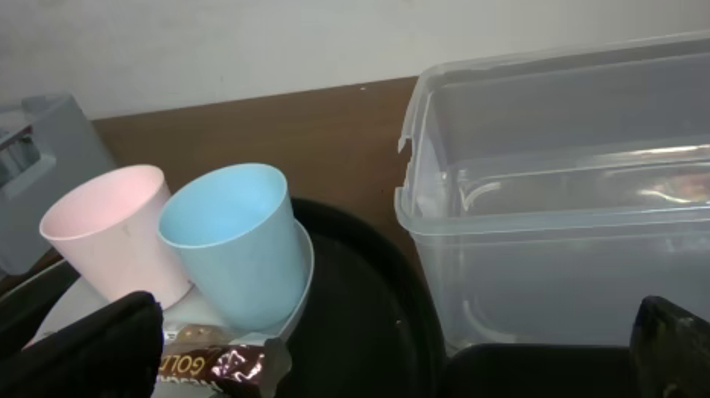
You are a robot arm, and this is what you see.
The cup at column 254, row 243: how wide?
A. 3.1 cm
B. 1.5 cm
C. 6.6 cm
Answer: C. 6.6 cm
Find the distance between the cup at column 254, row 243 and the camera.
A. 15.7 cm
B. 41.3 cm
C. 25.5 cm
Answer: C. 25.5 cm
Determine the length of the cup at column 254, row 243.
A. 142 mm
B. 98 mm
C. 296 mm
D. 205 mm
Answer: B. 98 mm
